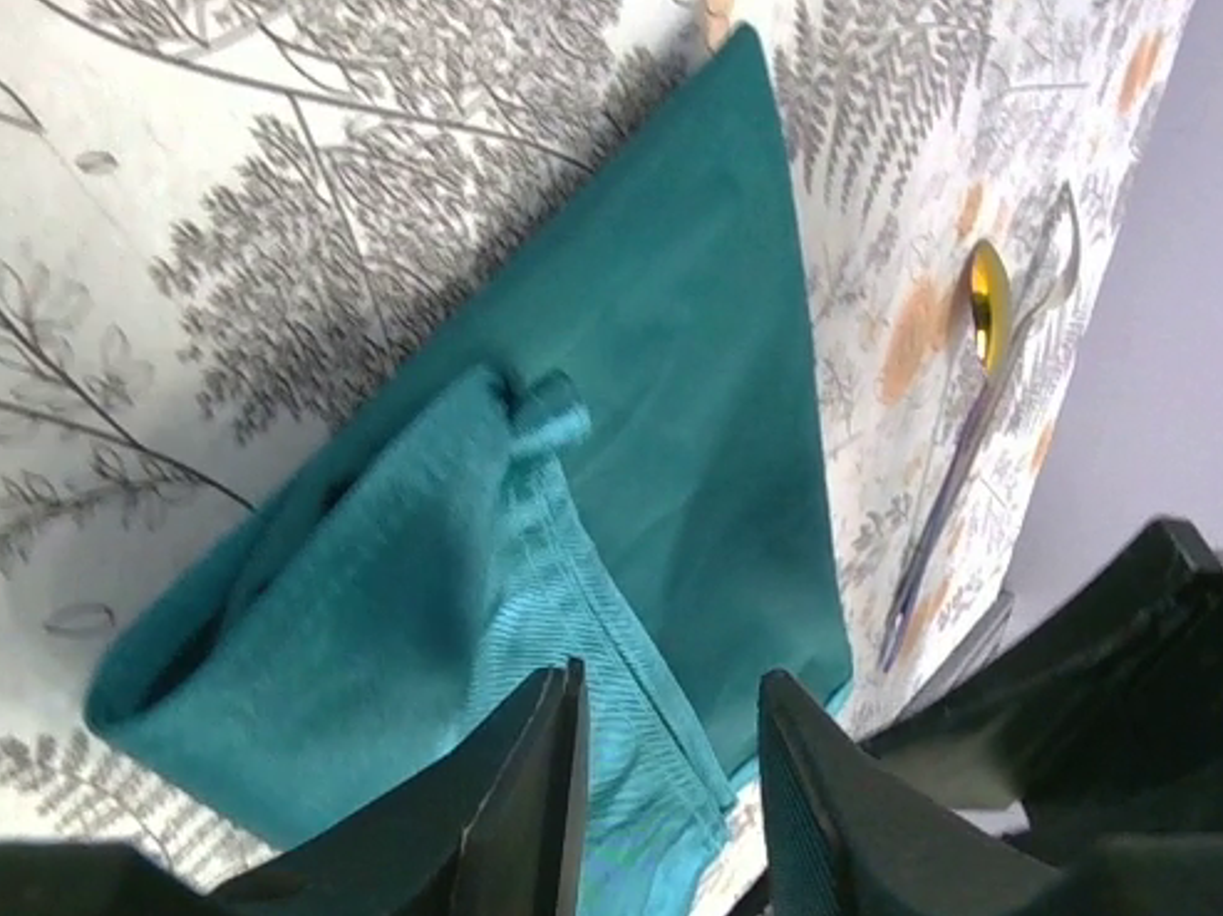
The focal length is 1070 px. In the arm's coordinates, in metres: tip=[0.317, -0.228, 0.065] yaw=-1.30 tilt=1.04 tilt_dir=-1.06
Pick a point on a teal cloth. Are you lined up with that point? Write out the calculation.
Teal cloth: pixel (437, 594)
Going straight down, the gripper lands at: (436, 579)
Gap right in the image ≈ 0.000 m
Gap up in the image ≈ -0.003 m
Image right, in the arm's axes = (cos(yaw), sin(yaw)) = (cos(-1.30), sin(-1.30)) = (0.267, -0.964)
Image up, in the arm's axes = (-sin(yaw), cos(yaw)) = (0.964, 0.267)
Move = gap right * image right + gap up * image up = 0.000 * (0.267, -0.964) + (-0.003) * (0.964, 0.267) = (-0.003, -0.001) m
New position = tip + move = (0.317, -0.228) + (-0.003, -0.001) = (0.314, -0.229) m
Length of the move = sqrt((-0.003)^2 + (-0.001)^2) = 0.003 m
Lined up (within 0.02 m)? 0.003 < 0.02, so yes
